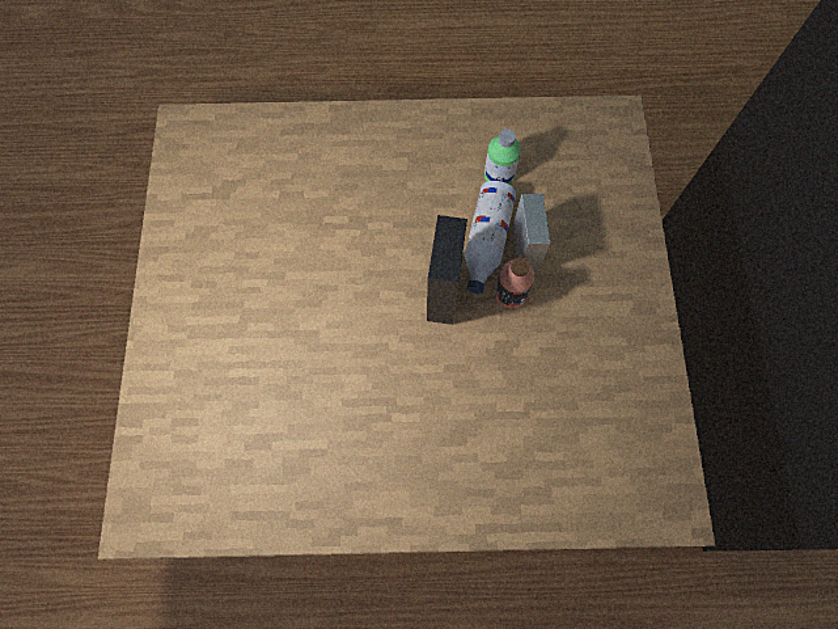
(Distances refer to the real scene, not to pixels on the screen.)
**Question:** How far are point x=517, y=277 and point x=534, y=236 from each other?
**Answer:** About 78 mm

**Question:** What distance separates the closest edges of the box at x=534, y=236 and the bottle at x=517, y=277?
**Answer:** About 16 mm

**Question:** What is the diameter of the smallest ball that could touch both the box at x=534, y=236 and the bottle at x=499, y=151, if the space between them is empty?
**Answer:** About 87 mm

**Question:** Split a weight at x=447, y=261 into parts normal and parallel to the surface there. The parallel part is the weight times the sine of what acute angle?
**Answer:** About 0 deg

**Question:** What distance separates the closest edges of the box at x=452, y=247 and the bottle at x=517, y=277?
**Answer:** About 70 mm

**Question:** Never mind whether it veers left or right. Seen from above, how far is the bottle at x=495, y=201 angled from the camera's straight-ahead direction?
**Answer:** About 14 deg

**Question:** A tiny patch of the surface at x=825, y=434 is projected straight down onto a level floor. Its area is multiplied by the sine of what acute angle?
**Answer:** About 0 deg

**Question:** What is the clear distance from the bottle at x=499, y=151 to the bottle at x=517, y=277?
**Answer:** About 195 mm

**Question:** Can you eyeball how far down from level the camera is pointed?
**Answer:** About 70 deg

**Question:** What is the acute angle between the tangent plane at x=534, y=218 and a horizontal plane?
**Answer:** About 0 deg

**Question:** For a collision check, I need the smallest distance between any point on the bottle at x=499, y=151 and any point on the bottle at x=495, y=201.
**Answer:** About 27 mm

